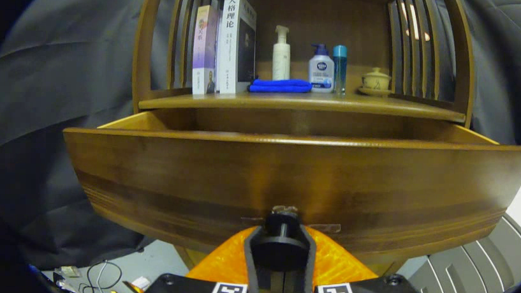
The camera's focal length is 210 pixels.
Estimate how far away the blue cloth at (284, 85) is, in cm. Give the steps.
Real size ≈ 13.0 cm
Edges: (250, 85), (311, 85)
Apparent size = 311 − 250 = 61 px
Depth = focal length × real size / apparent size = 210 × 13.0 / 61 = 44.8 cm
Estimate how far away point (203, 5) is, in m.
0.403
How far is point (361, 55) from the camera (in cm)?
53.0
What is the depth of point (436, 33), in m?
0.279
